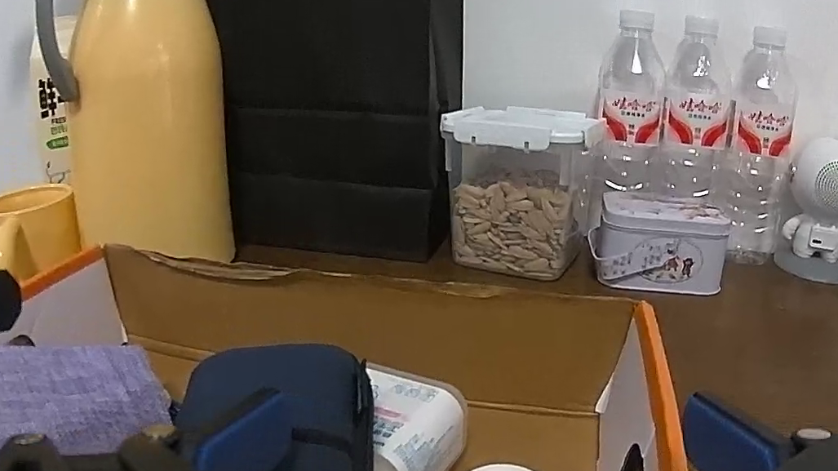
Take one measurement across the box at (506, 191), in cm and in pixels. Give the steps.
Actual span: about 11.7 cm
Opposite edges: (449, 186), (592, 199)
Apparent span = sqrt((592 - 449)^2 + (199 - 186)^2) = 144 px
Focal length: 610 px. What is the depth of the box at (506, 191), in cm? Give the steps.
Depth = focal length * actual span / apparent span = 610 * 11.7 / 144 = 49.6 cm
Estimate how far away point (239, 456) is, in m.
0.104
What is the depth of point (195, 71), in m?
0.413
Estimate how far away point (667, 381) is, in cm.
21.9
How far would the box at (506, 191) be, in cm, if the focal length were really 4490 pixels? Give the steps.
Depth = focal length * actual span / apparent span = 4490 * 11.7 / 144 = 364.8 cm
